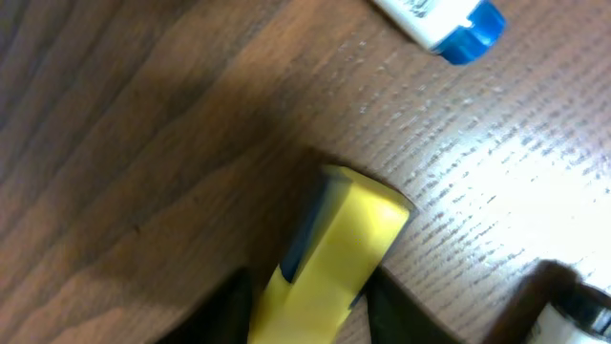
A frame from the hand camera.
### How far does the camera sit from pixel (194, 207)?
Around 9.5 cm

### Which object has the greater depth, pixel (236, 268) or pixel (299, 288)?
Pixel (236, 268)

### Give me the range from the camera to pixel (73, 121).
Around 9.1 cm

